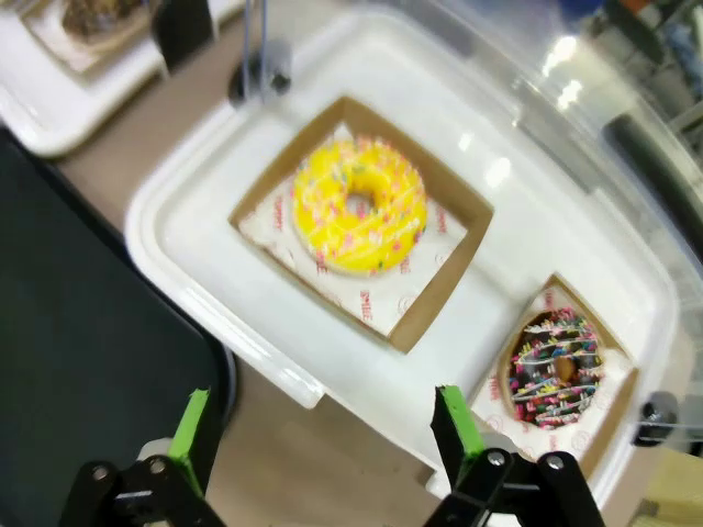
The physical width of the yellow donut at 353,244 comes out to 0.089 metres.
